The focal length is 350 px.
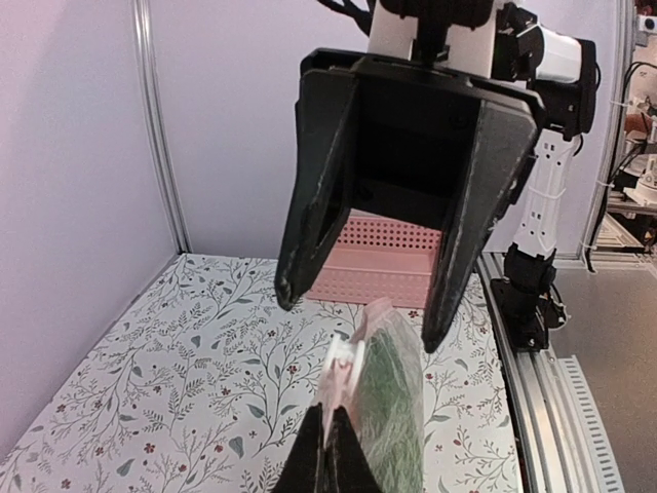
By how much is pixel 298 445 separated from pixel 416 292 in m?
0.541

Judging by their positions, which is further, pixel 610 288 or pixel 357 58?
pixel 610 288

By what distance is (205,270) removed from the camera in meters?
0.759

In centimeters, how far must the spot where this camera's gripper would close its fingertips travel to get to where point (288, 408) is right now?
39.4

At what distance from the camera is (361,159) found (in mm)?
149

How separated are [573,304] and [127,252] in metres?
0.931

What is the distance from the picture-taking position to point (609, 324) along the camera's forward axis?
1.649ft

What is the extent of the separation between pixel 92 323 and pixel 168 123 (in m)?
0.476

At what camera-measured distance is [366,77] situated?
115mm

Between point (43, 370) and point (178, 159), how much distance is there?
0.555 meters

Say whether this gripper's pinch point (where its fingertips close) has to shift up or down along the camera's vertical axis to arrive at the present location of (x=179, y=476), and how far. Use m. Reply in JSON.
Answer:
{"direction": "down", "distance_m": 0.240}

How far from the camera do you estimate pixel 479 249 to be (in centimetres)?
8.8

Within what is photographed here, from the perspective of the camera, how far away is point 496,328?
1.811ft

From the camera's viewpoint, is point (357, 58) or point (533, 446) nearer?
point (357, 58)

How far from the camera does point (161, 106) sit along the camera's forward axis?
719 millimetres

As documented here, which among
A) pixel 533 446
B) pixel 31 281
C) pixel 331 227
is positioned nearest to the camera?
pixel 331 227

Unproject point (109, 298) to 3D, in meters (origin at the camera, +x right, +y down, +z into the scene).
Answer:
(-0.441, 0.116, 0.616)

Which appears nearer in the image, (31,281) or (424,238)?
(31,281)

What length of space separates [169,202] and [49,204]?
360 mm

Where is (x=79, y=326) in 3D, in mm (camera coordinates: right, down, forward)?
(-458, 157, 529)

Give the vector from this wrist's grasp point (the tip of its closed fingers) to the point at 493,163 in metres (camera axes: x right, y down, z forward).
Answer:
(0.050, -0.075, 0.001)

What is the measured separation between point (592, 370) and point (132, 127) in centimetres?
100.1

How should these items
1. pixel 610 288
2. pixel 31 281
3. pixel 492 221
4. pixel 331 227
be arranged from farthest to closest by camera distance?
pixel 610 288 → pixel 31 281 → pixel 331 227 → pixel 492 221

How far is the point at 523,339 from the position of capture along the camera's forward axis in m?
0.499

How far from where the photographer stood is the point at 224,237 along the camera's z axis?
863 mm

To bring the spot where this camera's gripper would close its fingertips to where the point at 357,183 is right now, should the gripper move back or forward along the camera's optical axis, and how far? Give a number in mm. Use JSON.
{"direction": "forward", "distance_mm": 57}

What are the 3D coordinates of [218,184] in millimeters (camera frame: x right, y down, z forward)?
(-253, -135, 793)
